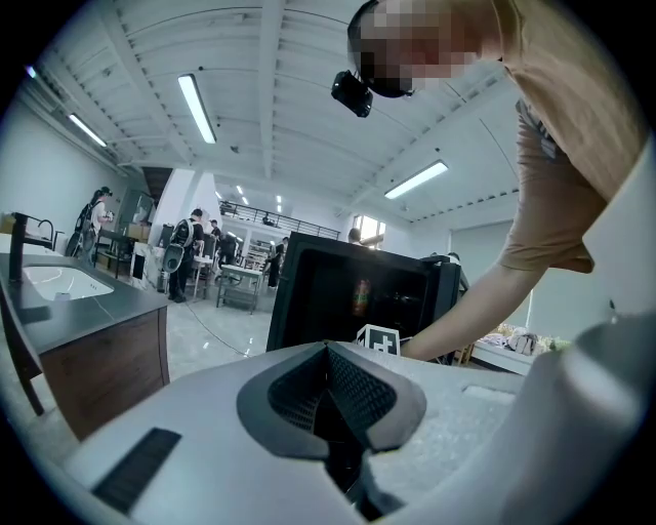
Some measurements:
1. I need to know: is the spot at (267, 202) over 190 cm from the camera?
Yes.
2. From the camera, how far is the spot at (226, 213) (centimeters)?
421
3. Tell me: the spot at (465, 244) or the spot at (366, 310), which is nearer the camera?
spot at (366, 310)
4. Find which of the spot at (234, 301) and the spot at (448, 190) lies farther from the camera.
spot at (234, 301)
5. So how far away from us is the spot at (196, 168) in this picture (centimeters)?
245
6. How distant is the spot at (267, 202) from the spot at (196, 168) (centimeters)?
211
